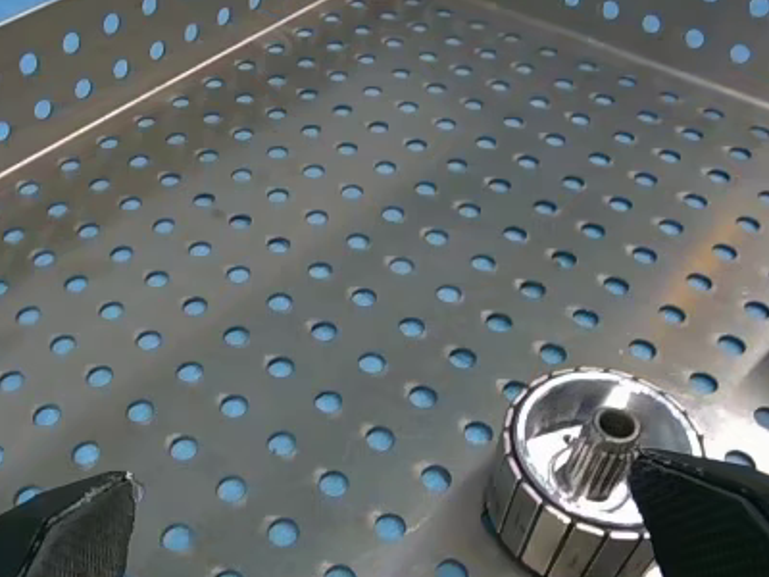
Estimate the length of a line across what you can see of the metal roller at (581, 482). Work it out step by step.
Real size ≈ 4.5 cm
Edge pixels: (540, 576), (629, 376)
Apparent size = √((629 - 540)² + (576 - 376)²) = 219 px
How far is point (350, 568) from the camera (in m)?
0.16
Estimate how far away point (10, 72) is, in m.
0.23
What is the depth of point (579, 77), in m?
0.27
